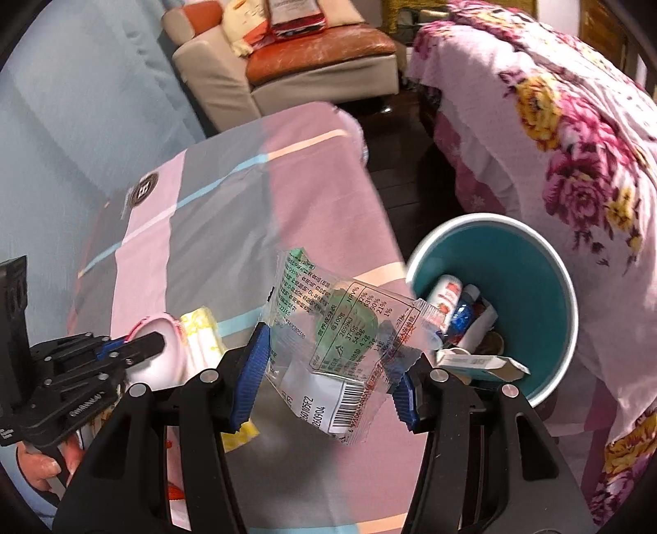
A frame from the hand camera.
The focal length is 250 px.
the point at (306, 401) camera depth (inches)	3.9
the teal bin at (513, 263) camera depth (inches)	11.1
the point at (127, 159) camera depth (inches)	20.4
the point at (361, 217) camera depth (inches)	9.3
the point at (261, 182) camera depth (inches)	11.4
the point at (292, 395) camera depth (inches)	4.1
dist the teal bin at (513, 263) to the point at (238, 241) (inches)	14.1
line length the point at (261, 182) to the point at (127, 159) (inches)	23.0
